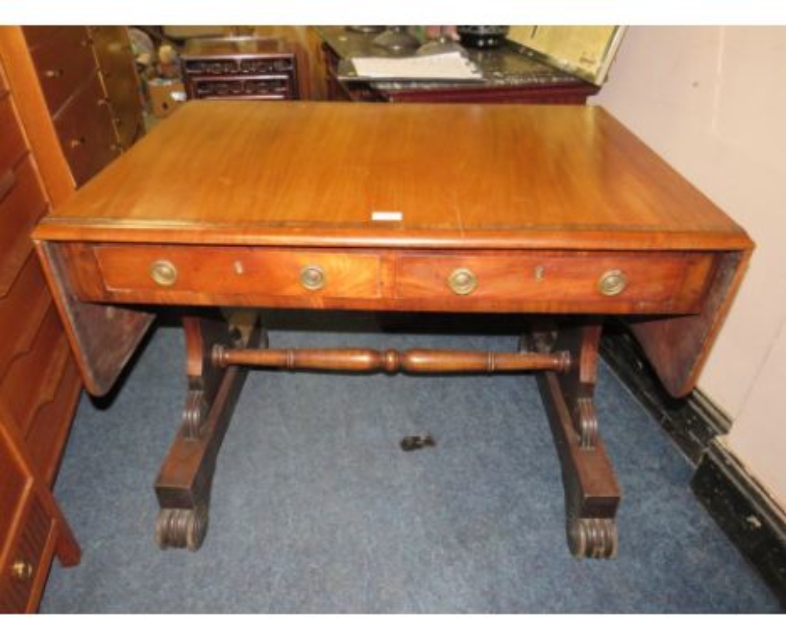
Please report the distance between the lens and the cabinet drawer at (560, 279). I need it in centimetres. Roughly is fine. Format: JSON
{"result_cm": 108}
Roughly how long would you say the table top at (393, 182) is? I need it in centimetres. Roughly is fine. Format: JSON
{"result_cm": 99}
Where along the depth axis is the table top at (393, 182), counting from the camera? I need it in centimetres. Roughly is fine. Format: JSON
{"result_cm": 114}
From where this photo was taken, how far away is the table apron at (388, 279)? I need it in centimetres. Roughly is fine. Format: JSON
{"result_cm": 108}
What is the maximum extent of the table apron at (388, 279)? I need it in centimetres. Roughly is fine. Format: JSON
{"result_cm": 87}
Need to know how long the mahogany sofa table at (393, 252) is before moving on. I need it in centimetres. Roughly is fine. Format: JSON
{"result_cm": 97}
